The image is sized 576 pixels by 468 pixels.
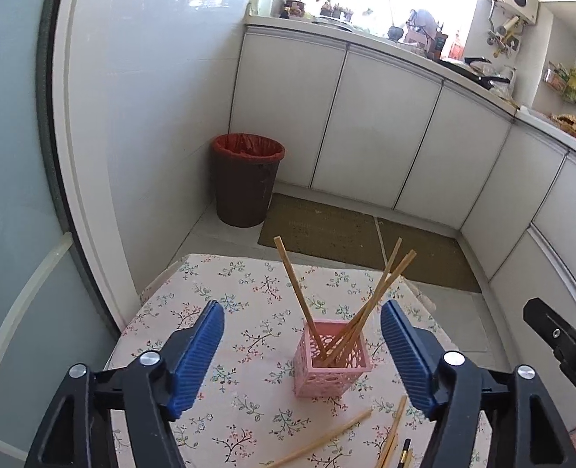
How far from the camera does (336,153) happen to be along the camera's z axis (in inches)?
41.93

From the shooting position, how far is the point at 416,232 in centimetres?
121.4

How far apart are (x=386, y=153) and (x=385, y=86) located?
28.1 cm

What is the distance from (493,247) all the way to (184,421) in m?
1.191

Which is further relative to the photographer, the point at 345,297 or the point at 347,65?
the point at 347,65

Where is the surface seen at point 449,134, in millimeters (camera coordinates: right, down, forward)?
(662, -417, 921)

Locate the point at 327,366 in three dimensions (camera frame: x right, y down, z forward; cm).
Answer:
(5.1, 17.6, 32.5)

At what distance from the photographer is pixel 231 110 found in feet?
3.306

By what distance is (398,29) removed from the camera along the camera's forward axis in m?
1.111

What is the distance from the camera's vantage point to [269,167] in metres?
0.880

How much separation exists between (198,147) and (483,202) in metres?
1.221

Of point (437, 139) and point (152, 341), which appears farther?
point (437, 139)

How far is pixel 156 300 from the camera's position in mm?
405

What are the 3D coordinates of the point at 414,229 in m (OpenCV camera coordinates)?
(0.622, -0.023, 1.233)

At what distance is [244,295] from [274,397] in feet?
0.603

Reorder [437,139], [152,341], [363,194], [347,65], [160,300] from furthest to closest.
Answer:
[363,194], [437,139], [347,65], [160,300], [152,341]

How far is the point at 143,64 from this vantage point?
1.285ft

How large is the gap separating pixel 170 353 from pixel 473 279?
1.292m

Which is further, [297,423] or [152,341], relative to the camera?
[152,341]

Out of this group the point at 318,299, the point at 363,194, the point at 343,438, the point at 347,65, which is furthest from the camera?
the point at 363,194

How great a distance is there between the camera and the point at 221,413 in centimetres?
28.7

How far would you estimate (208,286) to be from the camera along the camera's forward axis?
0.453 metres

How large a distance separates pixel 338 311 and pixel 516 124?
113.5 centimetres
